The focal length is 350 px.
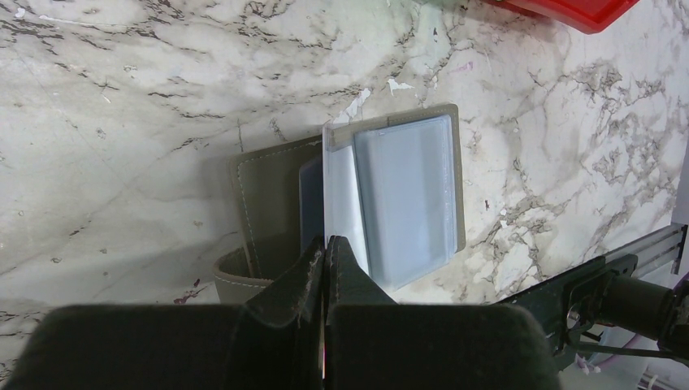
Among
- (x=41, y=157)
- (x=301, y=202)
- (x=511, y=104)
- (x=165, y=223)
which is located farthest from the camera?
(x=511, y=104)

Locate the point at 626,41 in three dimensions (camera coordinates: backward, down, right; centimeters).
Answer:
(-36.5, -16.5, 29.2)

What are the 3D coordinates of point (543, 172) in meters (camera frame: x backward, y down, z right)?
(-0.316, -0.024, 0.177)

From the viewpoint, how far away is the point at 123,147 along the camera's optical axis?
0.443ft

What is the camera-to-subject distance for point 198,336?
0.104ft

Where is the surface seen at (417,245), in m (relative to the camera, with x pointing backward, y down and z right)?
(-0.218, 0.029, 0.043)

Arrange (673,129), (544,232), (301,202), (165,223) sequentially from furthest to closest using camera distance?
1. (673,129)
2. (544,232)
3. (301,202)
4. (165,223)

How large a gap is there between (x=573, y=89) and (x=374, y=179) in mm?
249

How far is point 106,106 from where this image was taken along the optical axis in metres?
0.13

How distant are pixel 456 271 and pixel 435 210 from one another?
0.07 meters

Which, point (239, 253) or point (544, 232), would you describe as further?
point (544, 232)

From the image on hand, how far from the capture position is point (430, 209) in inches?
8.61

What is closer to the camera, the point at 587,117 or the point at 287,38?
the point at 287,38

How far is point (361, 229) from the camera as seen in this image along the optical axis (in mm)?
200

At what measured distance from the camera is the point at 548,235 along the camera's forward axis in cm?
34.5

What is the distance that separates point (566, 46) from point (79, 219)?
0.36 m

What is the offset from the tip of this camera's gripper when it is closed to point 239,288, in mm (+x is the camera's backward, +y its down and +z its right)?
(-1, 20, -39)

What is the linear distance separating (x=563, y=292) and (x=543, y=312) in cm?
4.2

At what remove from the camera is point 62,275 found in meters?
0.13

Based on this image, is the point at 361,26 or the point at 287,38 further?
the point at 361,26

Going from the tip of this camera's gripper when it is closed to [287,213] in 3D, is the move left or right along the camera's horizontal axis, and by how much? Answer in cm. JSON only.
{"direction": "left", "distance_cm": 2.3}

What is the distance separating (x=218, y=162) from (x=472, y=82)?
0.18 metres

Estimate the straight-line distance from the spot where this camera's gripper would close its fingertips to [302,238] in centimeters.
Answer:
3.3

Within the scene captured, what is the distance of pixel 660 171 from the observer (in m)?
0.50

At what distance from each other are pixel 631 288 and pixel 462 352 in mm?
505

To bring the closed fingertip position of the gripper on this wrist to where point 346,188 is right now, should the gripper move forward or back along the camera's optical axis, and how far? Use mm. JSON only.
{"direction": "forward", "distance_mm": 41}

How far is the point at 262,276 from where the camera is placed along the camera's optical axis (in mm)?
174
